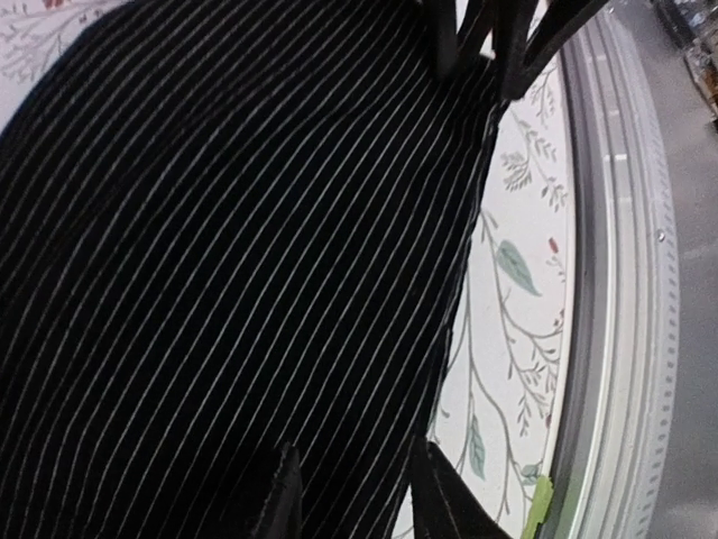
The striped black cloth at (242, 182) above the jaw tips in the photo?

Yes

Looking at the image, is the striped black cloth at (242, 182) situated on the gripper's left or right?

left

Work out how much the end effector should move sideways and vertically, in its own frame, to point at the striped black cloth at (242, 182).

Left 3.5cm, up 6.2cm

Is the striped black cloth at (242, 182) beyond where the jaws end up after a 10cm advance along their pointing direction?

No

